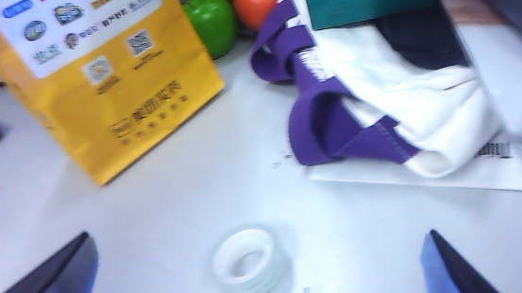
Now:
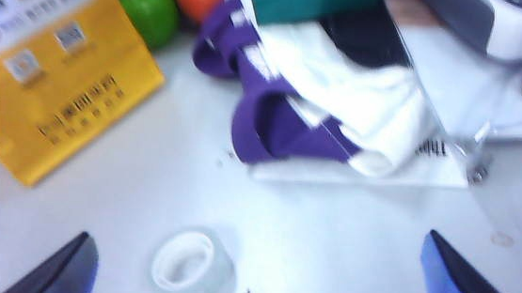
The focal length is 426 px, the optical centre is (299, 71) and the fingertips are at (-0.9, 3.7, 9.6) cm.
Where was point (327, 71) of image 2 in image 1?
[382, 72]
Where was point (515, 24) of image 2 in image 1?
out of view
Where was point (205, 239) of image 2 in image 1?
[264, 236]
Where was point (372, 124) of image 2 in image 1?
[430, 124]
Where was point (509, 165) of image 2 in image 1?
out of view
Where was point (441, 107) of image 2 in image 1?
[504, 105]
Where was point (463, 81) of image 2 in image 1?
out of view
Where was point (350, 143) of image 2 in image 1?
[407, 143]
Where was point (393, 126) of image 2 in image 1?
[452, 126]
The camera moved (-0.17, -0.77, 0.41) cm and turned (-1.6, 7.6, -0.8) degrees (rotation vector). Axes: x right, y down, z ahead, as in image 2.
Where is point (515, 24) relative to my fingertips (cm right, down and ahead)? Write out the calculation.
In image 1: out of view, so can't triangulate
Depth ≈ 26.7 cm
Right of the camera = (x - centre x) · depth / focal length = (515 - 299) · 26.7 / 426 = 13.5 cm
Down from the camera = (y - centre y) · depth / focal length = (24 - 71) · 26.7 / 426 = -2.9 cm
From the fingertips = (right, down, depth) - fingertips = (13.5, -2.9, 26.7) - (-0.9, 3.7, 9.6) = (14.4, -6.6, 17.1) cm
If I closed now, would that point be between the fingertips? no
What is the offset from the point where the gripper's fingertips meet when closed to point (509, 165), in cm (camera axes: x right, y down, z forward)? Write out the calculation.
In image 1: out of view, so can't triangulate
Depth ≈ 27.7 cm
Right of the camera ≈ 13.5 cm
Down from the camera ≈ 6.1 cm
From the fingertips = (right, down, depth) - fingertips = (13.5, 6.1, 27.7) - (-0.9, 3.7, 9.6) = (14.4, 2.4, 18.1) cm
If I closed now, would that point be between the fingertips? no
